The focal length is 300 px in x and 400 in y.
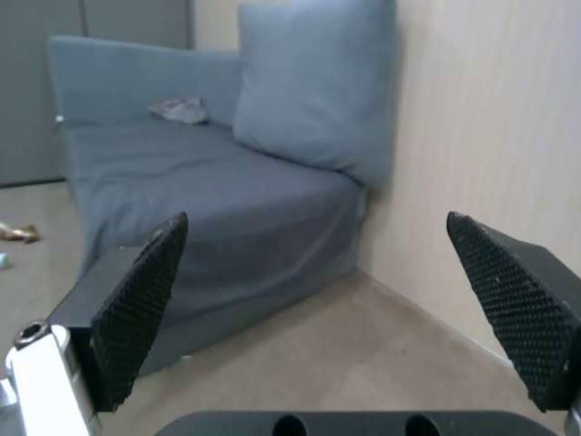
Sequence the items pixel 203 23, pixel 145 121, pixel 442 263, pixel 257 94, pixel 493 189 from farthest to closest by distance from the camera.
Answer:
1. pixel 203 23
2. pixel 145 121
3. pixel 257 94
4. pixel 442 263
5. pixel 493 189

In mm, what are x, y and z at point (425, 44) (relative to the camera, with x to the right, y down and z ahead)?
(376, -364, 823)

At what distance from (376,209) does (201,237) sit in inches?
25.85

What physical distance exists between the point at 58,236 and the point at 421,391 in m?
1.340

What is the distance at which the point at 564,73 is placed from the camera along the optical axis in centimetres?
62.2

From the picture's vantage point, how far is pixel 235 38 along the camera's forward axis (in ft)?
5.066

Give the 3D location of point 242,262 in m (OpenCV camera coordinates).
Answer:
(-0.116, 0.082, 0.721)

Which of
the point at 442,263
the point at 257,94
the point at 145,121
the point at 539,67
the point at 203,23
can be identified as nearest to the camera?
the point at 539,67

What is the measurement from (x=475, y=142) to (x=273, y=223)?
556mm

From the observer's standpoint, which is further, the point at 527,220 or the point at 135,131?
the point at 135,131

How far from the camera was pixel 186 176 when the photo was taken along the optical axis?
81.5cm

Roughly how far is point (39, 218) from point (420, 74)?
154.4 centimetres

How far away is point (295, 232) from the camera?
823 mm

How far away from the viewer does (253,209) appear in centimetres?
72.5

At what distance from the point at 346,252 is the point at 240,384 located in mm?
583

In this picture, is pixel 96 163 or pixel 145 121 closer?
pixel 96 163

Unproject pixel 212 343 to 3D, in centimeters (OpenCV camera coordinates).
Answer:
(-21.4, 25.7, 80.3)

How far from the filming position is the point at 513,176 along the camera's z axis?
72.5 centimetres

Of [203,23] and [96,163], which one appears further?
[203,23]

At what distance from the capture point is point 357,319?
93.3cm

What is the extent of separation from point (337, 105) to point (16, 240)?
48.49 inches

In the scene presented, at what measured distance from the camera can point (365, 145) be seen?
930mm

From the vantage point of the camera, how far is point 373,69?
0.876m
